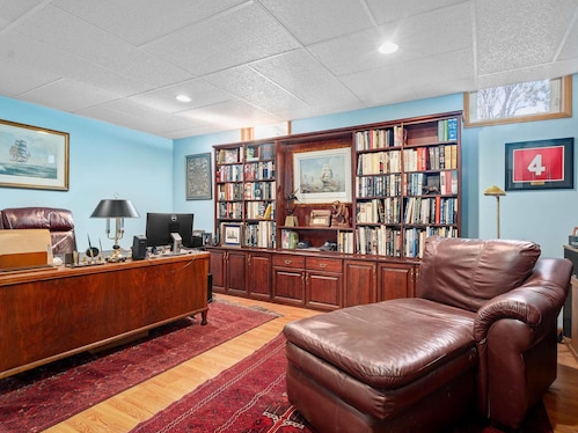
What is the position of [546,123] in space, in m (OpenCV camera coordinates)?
(2.51, -0.91, 2.90)

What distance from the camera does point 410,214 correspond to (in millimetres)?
3348

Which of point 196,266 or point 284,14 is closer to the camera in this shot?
point 284,14

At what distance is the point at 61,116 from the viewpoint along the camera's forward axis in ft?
14.1

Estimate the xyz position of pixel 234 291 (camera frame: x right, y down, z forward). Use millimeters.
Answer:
(-717, 1014, 4362)

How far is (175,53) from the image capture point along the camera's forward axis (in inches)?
105

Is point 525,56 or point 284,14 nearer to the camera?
point 284,14

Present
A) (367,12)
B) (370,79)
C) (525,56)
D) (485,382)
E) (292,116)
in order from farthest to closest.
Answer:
(292,116) > (370,79) > (525,56) > (367,12) > (485,382)

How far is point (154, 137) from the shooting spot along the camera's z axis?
17.9ft

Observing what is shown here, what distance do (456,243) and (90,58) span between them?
3293 mm

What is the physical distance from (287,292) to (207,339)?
49.5 inches

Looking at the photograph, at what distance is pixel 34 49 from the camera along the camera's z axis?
267 cm

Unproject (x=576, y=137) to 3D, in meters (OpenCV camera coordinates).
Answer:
(2.70, -0.74, 2.76)

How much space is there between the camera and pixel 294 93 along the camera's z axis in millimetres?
3429

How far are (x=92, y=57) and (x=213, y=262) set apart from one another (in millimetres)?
2729

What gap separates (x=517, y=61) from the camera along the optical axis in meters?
2.55

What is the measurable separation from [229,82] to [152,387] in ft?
8.82

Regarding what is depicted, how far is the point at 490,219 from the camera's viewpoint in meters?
3.18

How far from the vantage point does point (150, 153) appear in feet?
17.6

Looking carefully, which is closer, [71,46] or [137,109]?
[71,46]

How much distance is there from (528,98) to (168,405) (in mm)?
3984

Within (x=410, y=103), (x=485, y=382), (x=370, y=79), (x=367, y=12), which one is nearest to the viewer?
(x=485, y=382)

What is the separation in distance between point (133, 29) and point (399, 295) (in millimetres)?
3178
